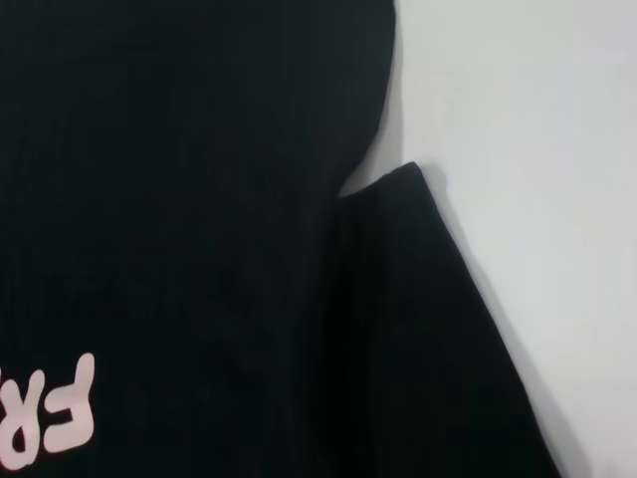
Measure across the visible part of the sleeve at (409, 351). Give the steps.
Physical size ≈ 7.0 cm
Edges: (325, 387), (491, 317)
Apparent size = √((491 − 325)² + (387 − 317)²) = 180 px
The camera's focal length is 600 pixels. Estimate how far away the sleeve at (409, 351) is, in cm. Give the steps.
Distance from the camera = focal length × physical size ÷ apparent size = 600 × 7.0 ÷ 180 = 23.3 cm
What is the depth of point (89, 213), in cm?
36.2
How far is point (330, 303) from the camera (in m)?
0.25
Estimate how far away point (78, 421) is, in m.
0.31
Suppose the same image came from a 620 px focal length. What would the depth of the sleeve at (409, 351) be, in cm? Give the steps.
Distance from the camera = focal length × physical size ÷ apparent size = 620 × 7.0 ÷ 180 = 24.1 cm
